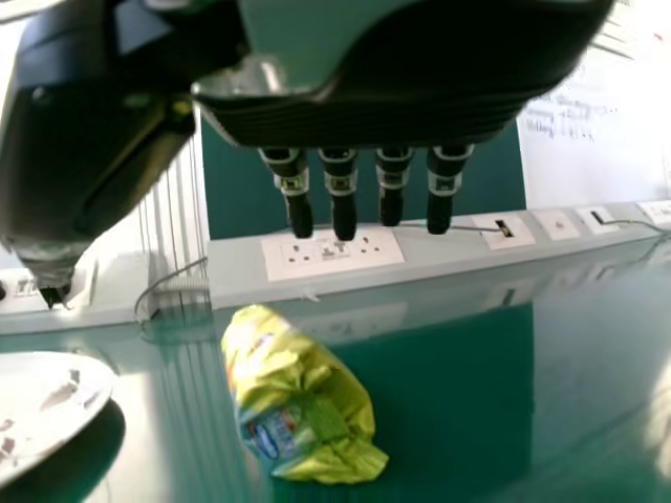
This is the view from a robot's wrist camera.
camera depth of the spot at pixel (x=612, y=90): 0.913 m
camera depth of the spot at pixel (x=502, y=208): 0.776 m
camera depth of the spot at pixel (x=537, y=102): 0.823 m
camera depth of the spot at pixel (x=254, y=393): 0.125 m
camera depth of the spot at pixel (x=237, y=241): 0.618 m
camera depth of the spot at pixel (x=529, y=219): 0.752 m
